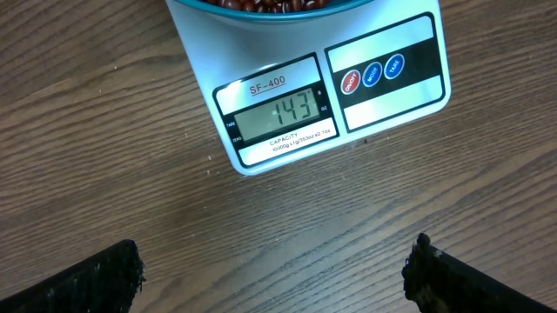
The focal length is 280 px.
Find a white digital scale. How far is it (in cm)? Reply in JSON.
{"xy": [335, 96], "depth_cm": 18.0}
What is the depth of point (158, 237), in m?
0.215
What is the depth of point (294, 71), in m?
0.174
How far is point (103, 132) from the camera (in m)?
0.199
